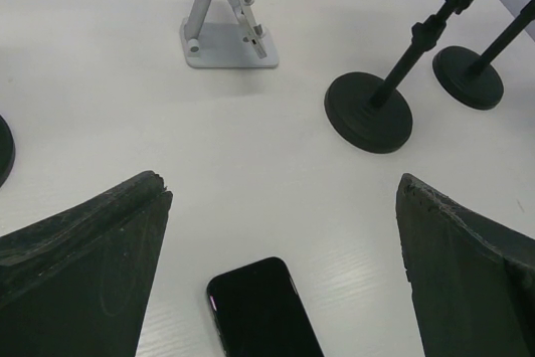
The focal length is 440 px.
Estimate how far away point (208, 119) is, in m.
0.443
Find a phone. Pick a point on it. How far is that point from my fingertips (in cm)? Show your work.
Where the fingertips would meet: at (279, 179), depth ≈ 14.9 cm
Phone: at (266, 312), depth ≈ 34.5 cm
Forward = object depth - fingertip depth = 34.5 - 14.9 = 19.6 cm
Right of the fingertips ≈ -1.6 cm
Down from the fingertips ≈ 12.7 cm
Distance = √(forward² + right² + down²) = √(19.6² + (-1.6)² + 12.7²) = 23.4 cm
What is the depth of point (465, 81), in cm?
61.5
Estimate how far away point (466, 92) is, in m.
0.602
